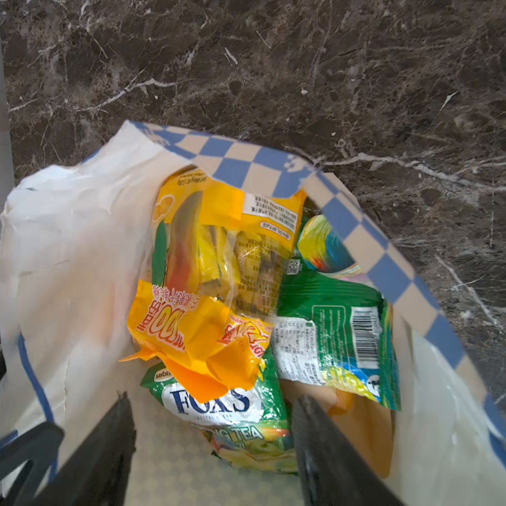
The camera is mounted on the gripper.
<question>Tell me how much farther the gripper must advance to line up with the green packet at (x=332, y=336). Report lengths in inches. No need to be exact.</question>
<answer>3 inches</answer>
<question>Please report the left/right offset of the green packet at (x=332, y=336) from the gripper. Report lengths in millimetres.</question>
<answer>81 millimetres right</answer>
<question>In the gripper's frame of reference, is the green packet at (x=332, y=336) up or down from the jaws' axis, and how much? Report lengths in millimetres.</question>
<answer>47 millimetres down</answer>
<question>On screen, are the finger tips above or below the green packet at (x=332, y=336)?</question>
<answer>below</answer>
